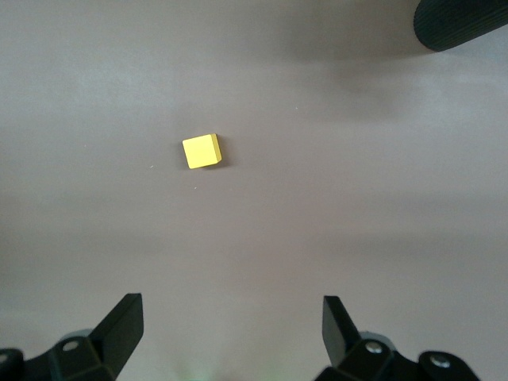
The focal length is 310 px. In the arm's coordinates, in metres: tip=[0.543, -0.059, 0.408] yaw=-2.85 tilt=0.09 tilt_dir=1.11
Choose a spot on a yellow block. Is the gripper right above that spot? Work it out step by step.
Yellow block: at (202, 150)
Spot straight below the gripper: (261, 183)
Error right in the picture ~ -0.098 m
Error up in the picture ~ 0.064 m
Picture right, in the arm's axes = (cos(yaw), sin(yaw)) = (cos(-2.85), sin(-2.85)) = (-0.958, -0.287)
Picture up, in the arm's axes = (-sin(yaw), cos(yaw)) = (0.287, -0.958)
Move = error right * picture right + error up * picture up = -0.098 * (-0.958, -0.287) + 0.064 * (0.287, -0.958) = (0.112, -0.033) m
New position = tip + move = (0.543, -0.059) + (0.112, -0.033) = (0.655, -0.092) m
Distance to move = sqrt(0.112**2 + (-0.033)**2) = 0.117 m
Lined up (within 0.02 m)? 0.117 >= 0.02, so no
